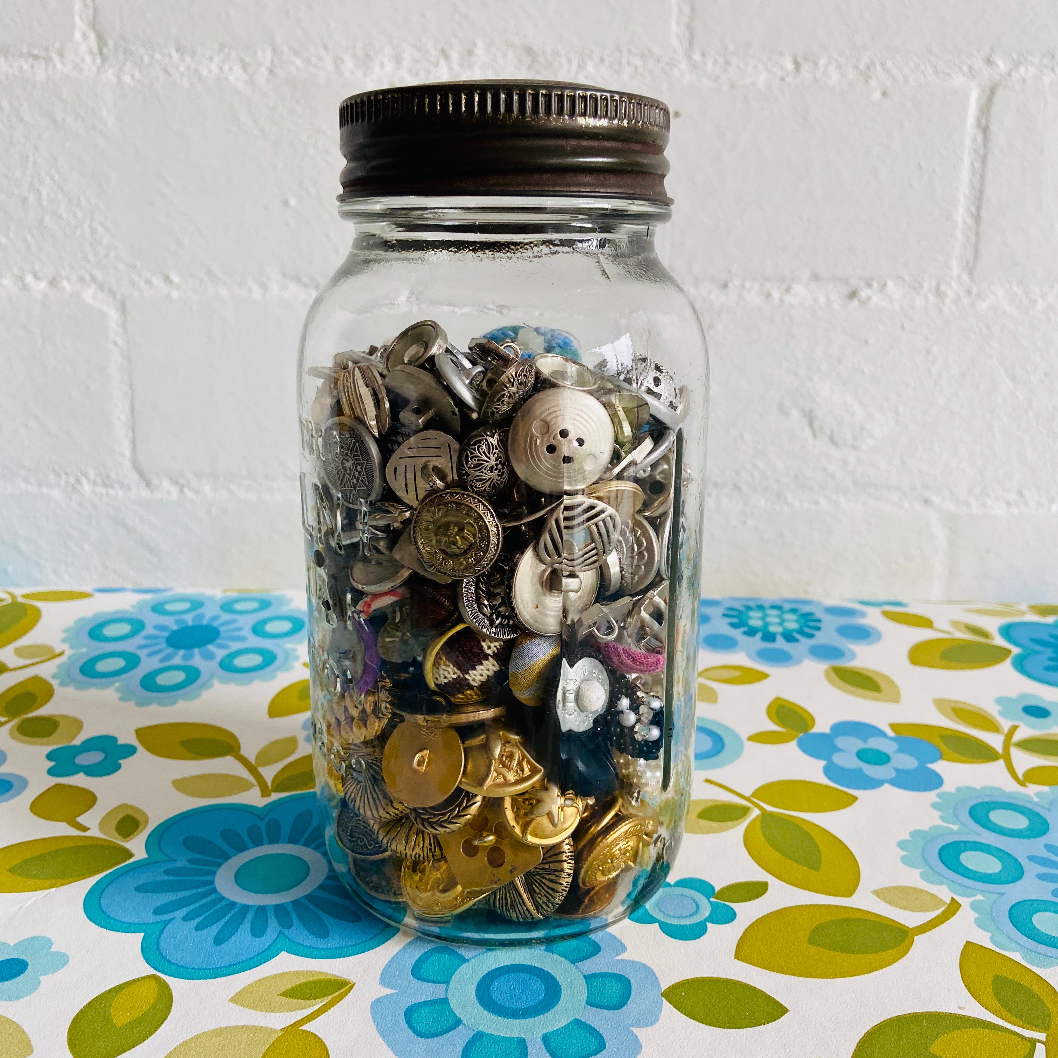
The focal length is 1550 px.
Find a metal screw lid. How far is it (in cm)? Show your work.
Pixel: (503, 141)
Opposite edges: (342, 141), (665, 141)
Size in pixels = 665 - 342 = 323 px
Actual size ≈ 6.7 cm
Depth = focal length · actual size / size in pixels = 1550 · 6.7 / 323 = 32.2 cm
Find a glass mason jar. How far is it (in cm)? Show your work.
Pixel: (501, 513)
Opposite edges: (501, 938), (508, 82)
Size in pixels = √((508 - 501)² + (938 - 82)²) = 856 px
Actual size ≈ 18.8 cm
Depth = focal length · actual size / size in pixels = 1550 · 18.8 / 856 = 34.0 cm
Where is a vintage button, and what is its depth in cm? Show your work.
Pixel: (561, 440)
Opposite edges: (521, 477), (601, 404)
Size in pixels = √((601 - 521)² + (477 - 404)²) = 108 px
Actual size ≈ 2.3 cm
Depth = focal length · actual size / size in pixels = 1550 · 2.3 / 108 = 33.0 cm
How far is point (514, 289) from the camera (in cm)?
35.5
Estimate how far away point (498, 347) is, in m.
0.33
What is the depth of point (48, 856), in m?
0.39
